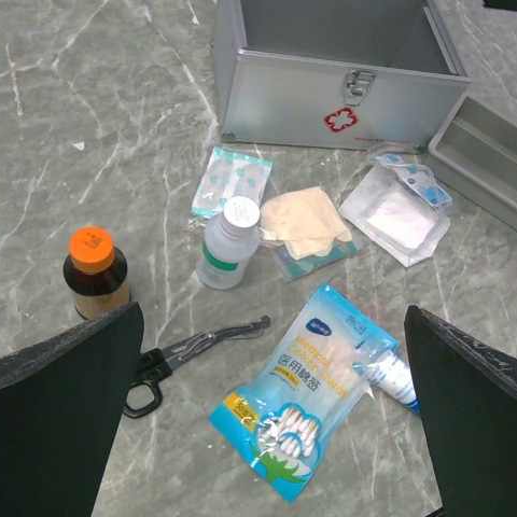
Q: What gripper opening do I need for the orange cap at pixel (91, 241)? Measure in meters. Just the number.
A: 0.029
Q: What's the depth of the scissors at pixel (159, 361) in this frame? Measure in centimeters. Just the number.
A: 38.2
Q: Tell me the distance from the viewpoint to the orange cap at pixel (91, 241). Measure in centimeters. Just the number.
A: 31.4
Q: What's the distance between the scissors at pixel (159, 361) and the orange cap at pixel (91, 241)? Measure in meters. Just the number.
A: 0.120
